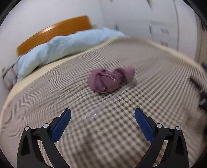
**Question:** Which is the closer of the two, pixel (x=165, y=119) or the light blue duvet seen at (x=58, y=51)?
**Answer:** Pixel (x=165, y=119).

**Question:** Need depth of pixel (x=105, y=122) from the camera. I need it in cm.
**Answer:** Approx. 16.2 cm.

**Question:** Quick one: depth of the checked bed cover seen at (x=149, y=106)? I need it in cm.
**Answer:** Approx. 17.1 cm.

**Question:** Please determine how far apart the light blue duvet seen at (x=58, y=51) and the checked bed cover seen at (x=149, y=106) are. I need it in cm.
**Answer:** Approx. 70.9 cm.

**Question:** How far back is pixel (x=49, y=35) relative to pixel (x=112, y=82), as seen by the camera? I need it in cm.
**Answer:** Approx. 85.8 cm.

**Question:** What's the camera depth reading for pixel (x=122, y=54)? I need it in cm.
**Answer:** Approx. 43.3 cm.

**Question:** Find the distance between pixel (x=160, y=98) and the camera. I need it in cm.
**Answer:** Approx. 17.8 cm.

